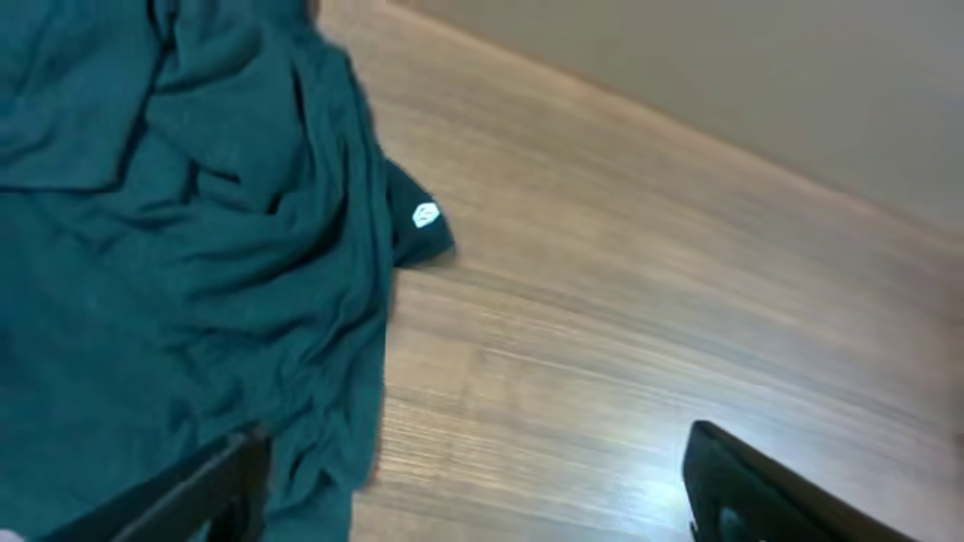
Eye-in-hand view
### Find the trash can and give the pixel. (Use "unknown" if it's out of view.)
unknown

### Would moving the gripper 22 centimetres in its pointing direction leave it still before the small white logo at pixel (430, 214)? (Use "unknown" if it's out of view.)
yes

